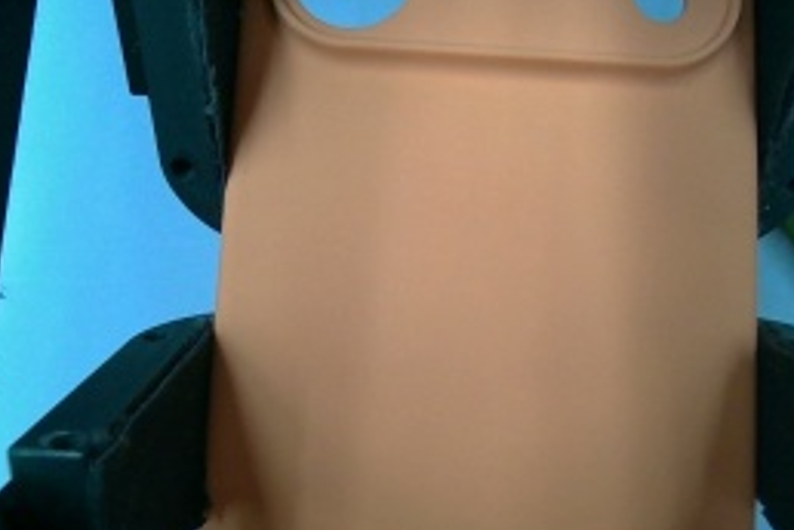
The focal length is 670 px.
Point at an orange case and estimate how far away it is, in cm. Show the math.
Position in the image: (481, 432)
Opposite edges: (219, 299), (752, 304)
Apparent size = √((752 - 219)² + (304 - 299)²) = 533 px
Physical size ≈ 6.5 cm
Depth = focal length × physical size / apparent size = 670 × 6.5 / 533 = 8.2 cm
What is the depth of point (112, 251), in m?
0.177
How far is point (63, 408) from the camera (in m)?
0.062
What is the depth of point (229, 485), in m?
0.078
